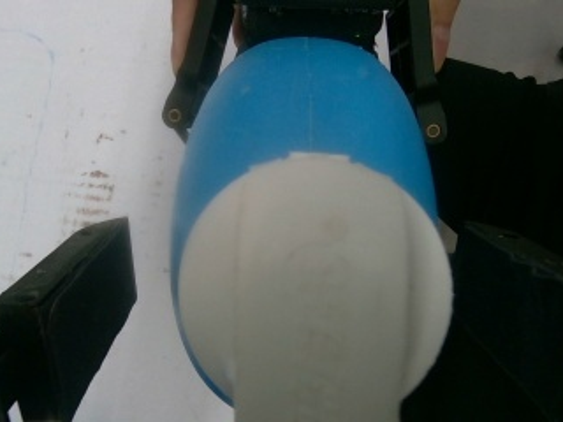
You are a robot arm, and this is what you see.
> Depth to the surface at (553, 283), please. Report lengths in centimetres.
8.2 cm
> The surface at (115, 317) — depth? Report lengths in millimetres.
103 mm
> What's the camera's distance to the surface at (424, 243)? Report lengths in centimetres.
5.4 cm
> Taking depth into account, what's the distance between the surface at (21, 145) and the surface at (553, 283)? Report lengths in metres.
0.386 m
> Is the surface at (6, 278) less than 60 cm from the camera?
Yes
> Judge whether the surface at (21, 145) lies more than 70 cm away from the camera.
No
